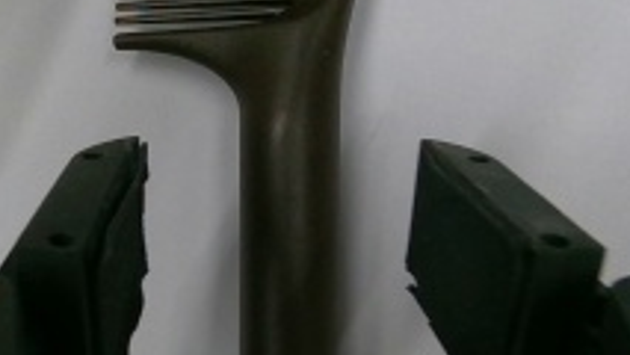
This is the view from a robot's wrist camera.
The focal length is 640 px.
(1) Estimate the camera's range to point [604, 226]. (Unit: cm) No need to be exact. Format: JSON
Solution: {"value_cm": 13}
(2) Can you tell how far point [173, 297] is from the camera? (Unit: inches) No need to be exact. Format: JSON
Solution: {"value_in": 5}
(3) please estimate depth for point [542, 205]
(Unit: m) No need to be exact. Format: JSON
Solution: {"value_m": 0.08}
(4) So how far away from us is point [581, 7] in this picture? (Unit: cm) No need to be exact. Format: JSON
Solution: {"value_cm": 13}
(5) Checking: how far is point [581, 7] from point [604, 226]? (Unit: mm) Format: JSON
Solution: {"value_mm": 42}
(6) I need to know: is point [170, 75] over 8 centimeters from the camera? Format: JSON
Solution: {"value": true}
